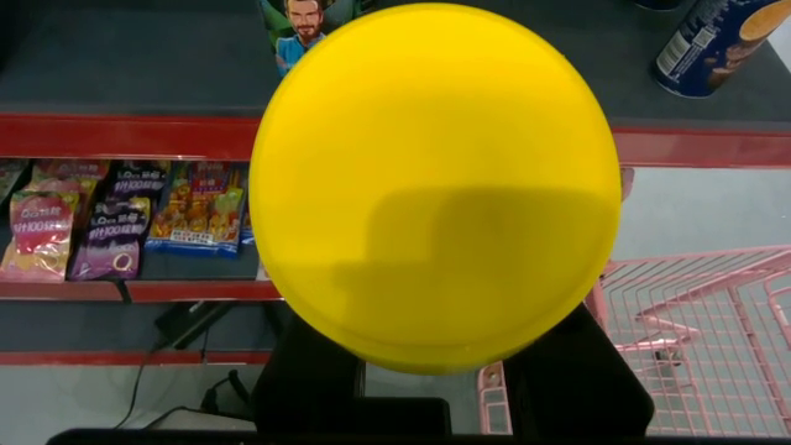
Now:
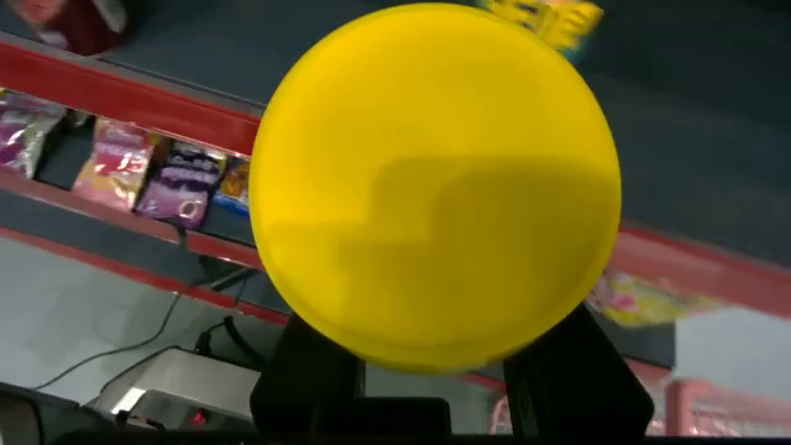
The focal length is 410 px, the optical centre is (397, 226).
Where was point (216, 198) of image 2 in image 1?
[148, 244]
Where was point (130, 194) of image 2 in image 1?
[60, 265]
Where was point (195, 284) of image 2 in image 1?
[156, 350]
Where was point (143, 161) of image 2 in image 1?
[67, 230]
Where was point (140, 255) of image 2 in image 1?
[93, 337]
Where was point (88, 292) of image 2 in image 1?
[45, 393]
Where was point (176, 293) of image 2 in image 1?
[138, 365]
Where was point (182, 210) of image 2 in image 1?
[116, 264]
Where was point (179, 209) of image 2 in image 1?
[113, 264]
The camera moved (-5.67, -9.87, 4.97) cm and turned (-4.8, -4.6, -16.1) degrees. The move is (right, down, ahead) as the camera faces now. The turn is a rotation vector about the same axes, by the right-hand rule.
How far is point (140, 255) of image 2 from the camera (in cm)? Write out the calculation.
Same point in image 1: (93, 337)
Lens distortion: small
Corrected for the turn = (93, 337) rotated by (4.8, 4.6, 16.1) degrees = (131, 218)
Disparity in y = 218 - 255 = -37 px
Pixels from centre = 218 - 226 = -8 px
Depth = (focal length * move down - pixels from centre * move ahead) / disparity = (410 * (-9.87) - (-8) * 4.97) / (-37) = (-4046.7 - (-39.76)) / (-37) = -4006.94 / (-37) = 108.3 cm
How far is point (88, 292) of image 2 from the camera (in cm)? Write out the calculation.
Same point in image 1: (45, 393)
Lens distortion: small
Corrected for the turn = (45, 393) rotated by (4.8, 4.6, 16.1) degrees = (80, 255)
Disparity in y = 255 - 292 = -37 px
Pixels from centre = 255 - 226 = 29 px
Depth = (focal length * move down - pixels from centre * move ahead) / disparity = (410 * (-9.87) - 29 * 4.97) / (-37) = (-4046.7 - 144.13) / (-37) = -4190.83 / (-37) = 113.3 cm
